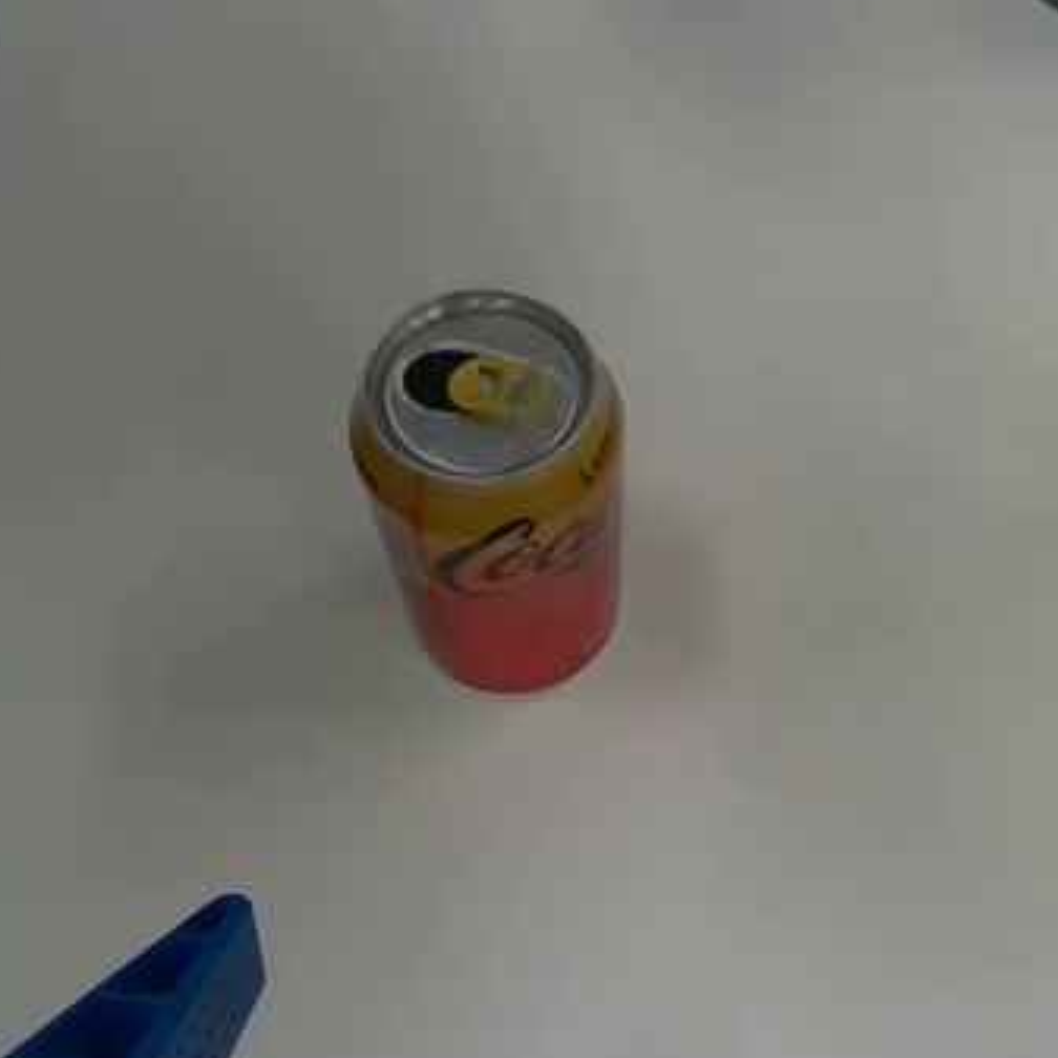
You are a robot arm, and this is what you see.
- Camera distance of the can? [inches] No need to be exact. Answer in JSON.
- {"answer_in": 11}
